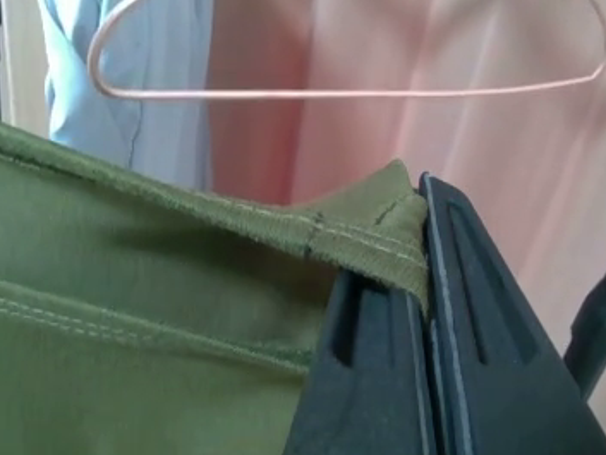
Okay, the spot at (x=404, y=69) versus the spot at (x=548, y=50): which one's closer to the camera? The spot at (x=548, y=50), by the look of it.
I want to know how far the spot at (x=569, y=244) is from the camera. (in centimetres) Looks like 48.8 cm.
For this image, determine the depth of the spot at (x=484, y=170). (in centimetres) It's about 50.7 cm away.
Estimate depth: the spot at (x=472, y=88). (in centimetres) Roughly 48.3 cm.
How far back from the lens is the spot at (x=364, y=47)? (in centimetres) Estimated at 51.8 cm.
How far from the camera would you say the spot at (x=538, y=206) is? (in centimetres) It's about 49.0 cm away.
Estimate the true distance between the spot at (x=364, y=47) and the spot at (x=484, y=170). (in centimetres) That's roughly 16.3 cm.
